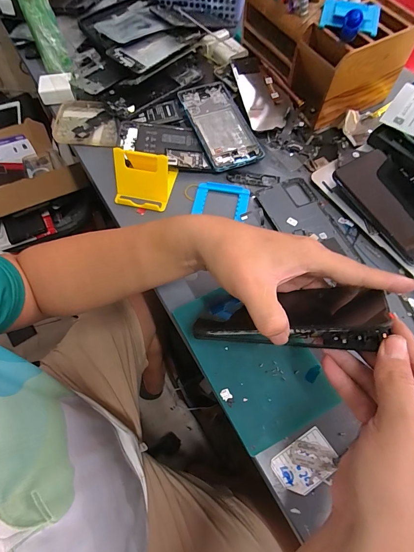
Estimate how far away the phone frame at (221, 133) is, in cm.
46.0
